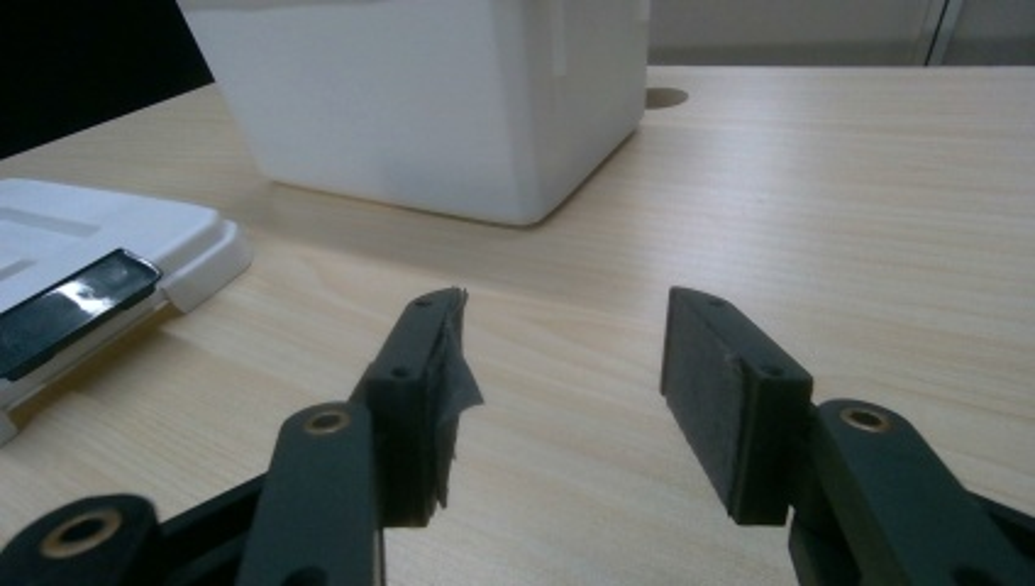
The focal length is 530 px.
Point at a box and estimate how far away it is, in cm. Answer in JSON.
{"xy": [425, 98], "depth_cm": 24.2}
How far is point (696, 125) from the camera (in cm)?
35.0
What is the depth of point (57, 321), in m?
0.203
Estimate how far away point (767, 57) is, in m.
1.468
